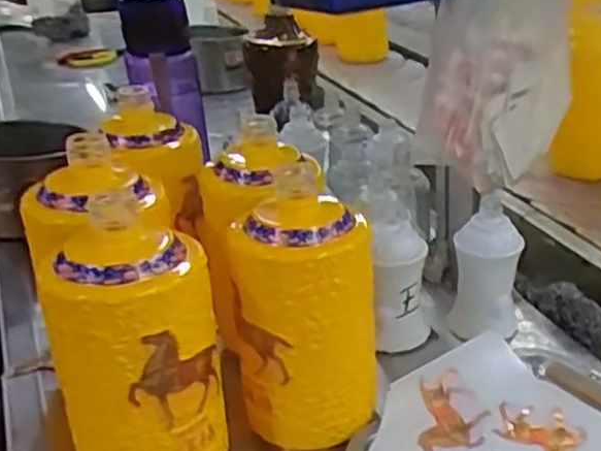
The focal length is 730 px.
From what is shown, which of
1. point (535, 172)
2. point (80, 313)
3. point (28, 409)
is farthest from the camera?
point (535, 172)

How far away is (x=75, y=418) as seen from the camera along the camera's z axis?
0.448 m

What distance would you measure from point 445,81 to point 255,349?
23.1 cm

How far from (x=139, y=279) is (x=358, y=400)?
16.6 centimetres

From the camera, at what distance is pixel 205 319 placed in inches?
17.33

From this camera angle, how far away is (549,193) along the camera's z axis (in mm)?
750

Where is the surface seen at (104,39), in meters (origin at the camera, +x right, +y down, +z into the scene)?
(-0.394, -0.384, 1.649)

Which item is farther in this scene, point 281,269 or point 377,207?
point 377,207

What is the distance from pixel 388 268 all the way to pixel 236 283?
15.7cm

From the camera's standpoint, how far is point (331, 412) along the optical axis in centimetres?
47.6

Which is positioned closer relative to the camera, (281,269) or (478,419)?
(281,269)

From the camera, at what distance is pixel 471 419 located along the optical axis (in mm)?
502

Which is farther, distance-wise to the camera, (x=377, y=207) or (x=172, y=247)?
(x=377, y=207)

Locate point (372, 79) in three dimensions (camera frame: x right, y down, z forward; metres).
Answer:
(0.132, -0.257, 1.306)

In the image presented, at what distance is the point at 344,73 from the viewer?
1.283m

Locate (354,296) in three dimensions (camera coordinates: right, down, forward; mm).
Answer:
(33, 43, 440)

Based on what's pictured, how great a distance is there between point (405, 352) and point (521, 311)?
0.386 ft

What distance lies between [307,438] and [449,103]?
251mm

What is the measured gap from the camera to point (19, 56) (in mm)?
1623

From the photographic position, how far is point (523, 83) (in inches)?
20.93

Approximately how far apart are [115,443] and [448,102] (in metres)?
0.307

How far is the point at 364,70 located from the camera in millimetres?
1294

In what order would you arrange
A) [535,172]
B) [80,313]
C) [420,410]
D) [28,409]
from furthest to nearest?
[535,172] → [28,409] → [420,410] → [80,313]
